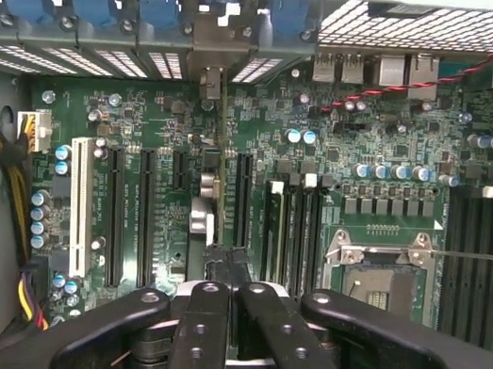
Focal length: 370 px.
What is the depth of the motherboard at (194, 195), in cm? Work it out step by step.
Actual size ≈ 27.5 cm
Edges: (33, 191), (453, 202)
Size in the image = √((453 - 33)² + (202 - 191)²) = 420 px
Depth = focal length · actual size / size in the image = 370 · 27.5 / 420 = 24.2 cm
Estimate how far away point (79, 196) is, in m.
0.226
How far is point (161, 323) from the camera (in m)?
0.095
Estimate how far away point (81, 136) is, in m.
0.235
